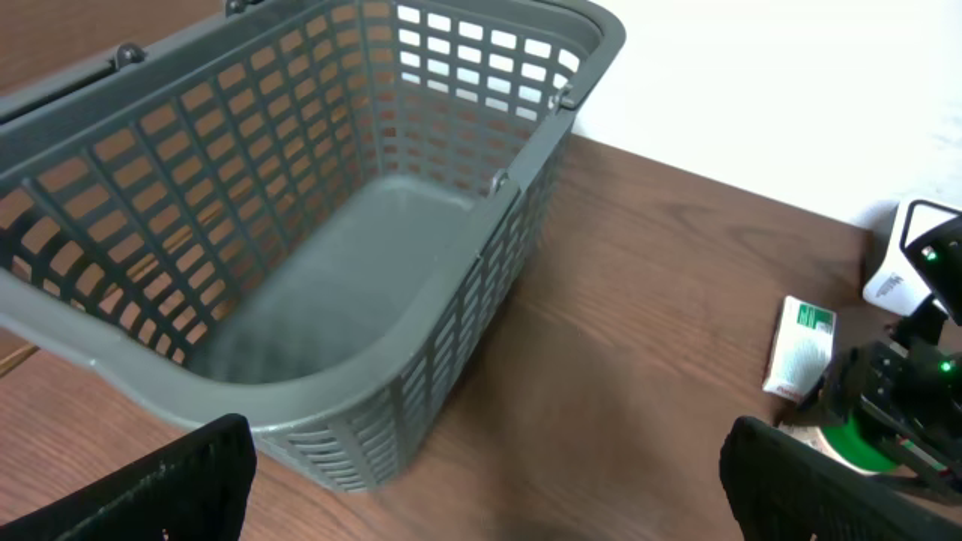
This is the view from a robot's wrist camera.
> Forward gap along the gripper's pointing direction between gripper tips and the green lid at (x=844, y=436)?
about 20.6 cm
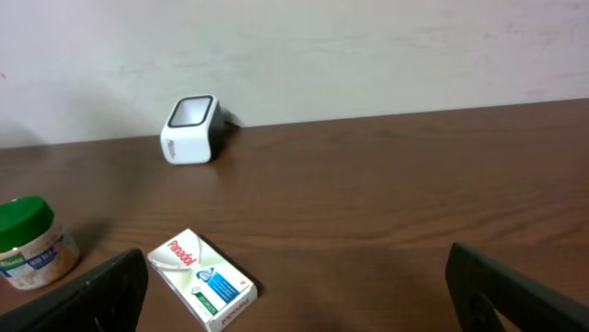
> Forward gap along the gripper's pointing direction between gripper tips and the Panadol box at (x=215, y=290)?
about 11.9 cm
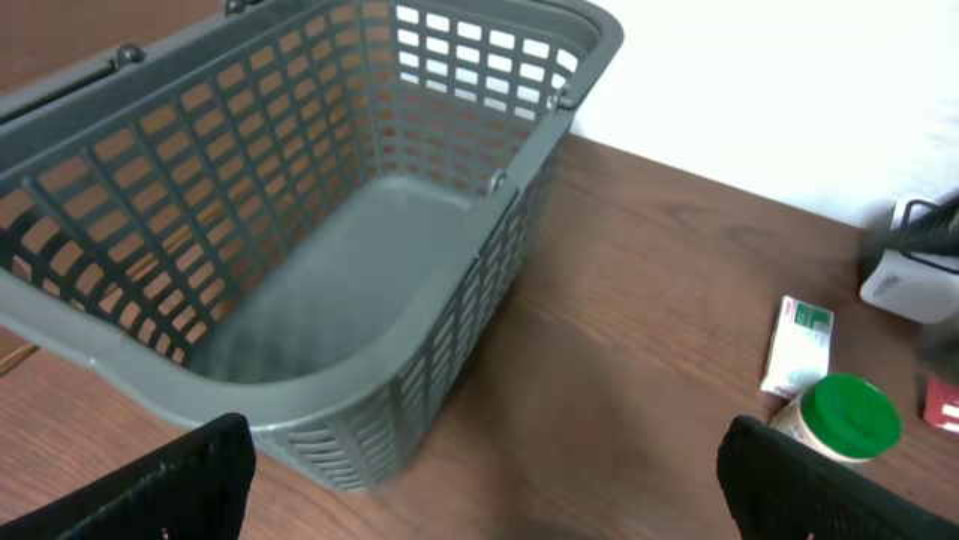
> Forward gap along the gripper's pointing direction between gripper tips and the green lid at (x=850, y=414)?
about 23.0 cm
